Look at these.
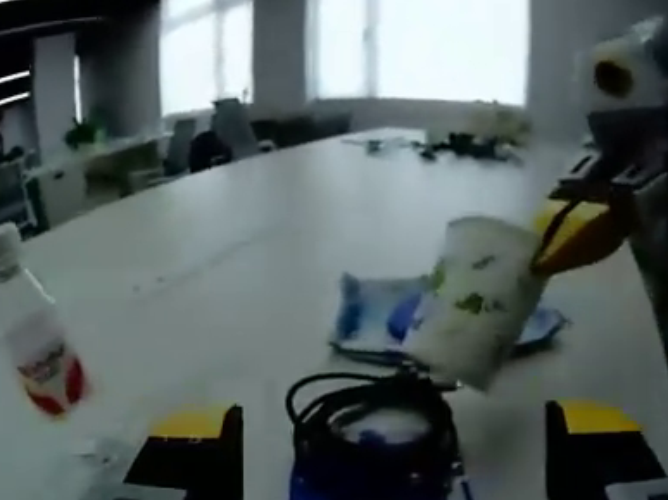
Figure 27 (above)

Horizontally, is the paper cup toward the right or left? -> Right
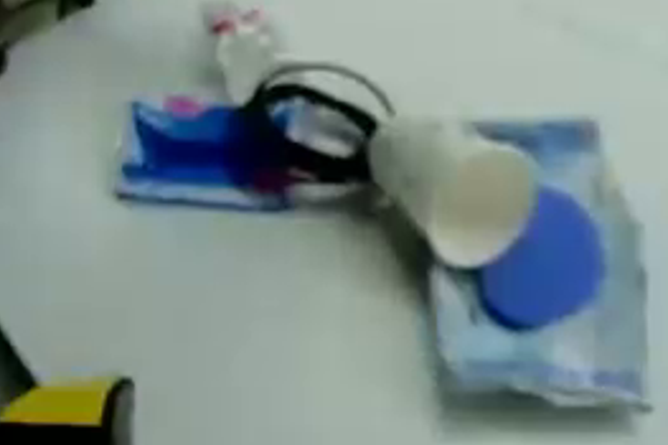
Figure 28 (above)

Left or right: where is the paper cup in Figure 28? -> Right
